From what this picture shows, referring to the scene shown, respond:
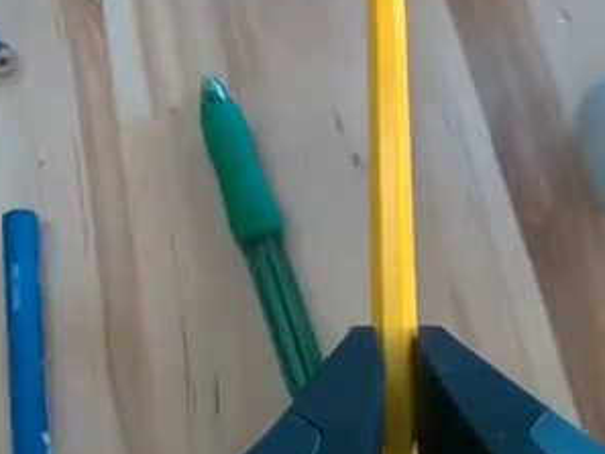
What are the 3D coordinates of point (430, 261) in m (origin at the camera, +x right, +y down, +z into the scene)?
(0.028, 0.008, 0.143)

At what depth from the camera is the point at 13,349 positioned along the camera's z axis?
159mm

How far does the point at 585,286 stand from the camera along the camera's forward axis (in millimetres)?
133

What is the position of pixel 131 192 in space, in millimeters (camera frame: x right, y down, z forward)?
(-42, -9, 167)

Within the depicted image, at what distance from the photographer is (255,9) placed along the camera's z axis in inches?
6.79

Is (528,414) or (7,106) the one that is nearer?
(528,414)

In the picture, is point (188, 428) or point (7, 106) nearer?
point (188, 428)

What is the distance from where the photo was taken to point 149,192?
0.544ft

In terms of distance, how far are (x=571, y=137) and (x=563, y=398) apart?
56 millimetres

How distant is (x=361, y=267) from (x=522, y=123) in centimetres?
4.8

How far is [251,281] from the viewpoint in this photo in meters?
0.152

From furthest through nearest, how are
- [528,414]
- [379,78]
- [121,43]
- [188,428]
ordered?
[121,43], [188,428], [379,78], [528,414]

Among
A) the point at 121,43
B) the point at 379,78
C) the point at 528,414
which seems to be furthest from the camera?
the point at 121,43

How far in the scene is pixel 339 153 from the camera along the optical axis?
15.5 cm

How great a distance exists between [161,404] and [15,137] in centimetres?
8.4

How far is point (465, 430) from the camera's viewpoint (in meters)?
0.070

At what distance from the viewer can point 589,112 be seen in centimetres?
13.8

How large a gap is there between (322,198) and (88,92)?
0.072 m

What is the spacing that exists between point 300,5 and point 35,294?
97 millimetres

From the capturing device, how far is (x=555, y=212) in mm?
139

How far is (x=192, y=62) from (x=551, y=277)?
103mm

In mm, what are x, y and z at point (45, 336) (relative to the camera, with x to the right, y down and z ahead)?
(-62, 27, 162)
